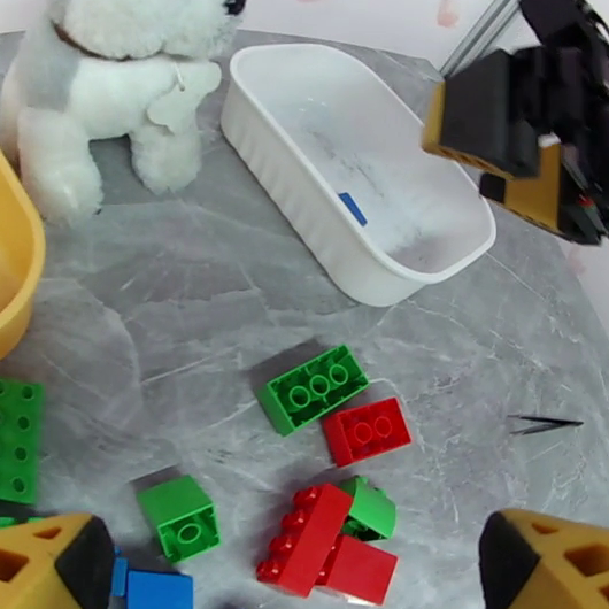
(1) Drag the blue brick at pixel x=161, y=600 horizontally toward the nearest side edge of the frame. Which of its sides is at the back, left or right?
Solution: Right
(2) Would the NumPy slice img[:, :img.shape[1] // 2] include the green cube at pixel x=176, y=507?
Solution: Yes
